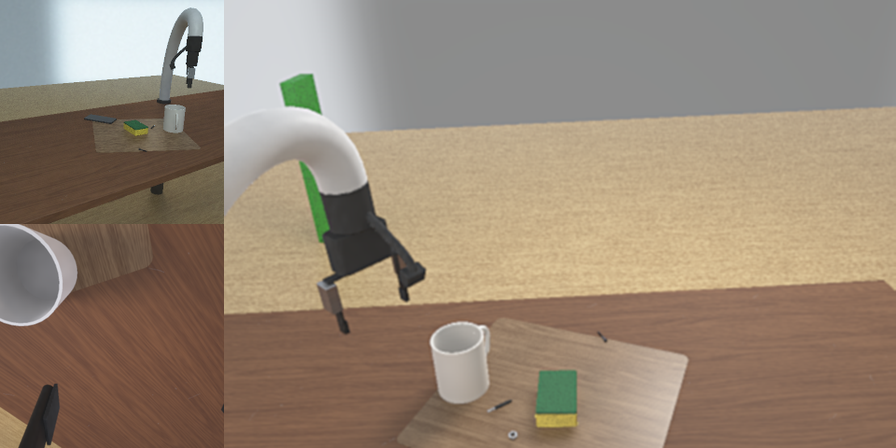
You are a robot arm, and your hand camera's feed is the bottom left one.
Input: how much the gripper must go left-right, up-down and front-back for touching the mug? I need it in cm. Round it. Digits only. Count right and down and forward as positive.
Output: [-15, -5, +19]
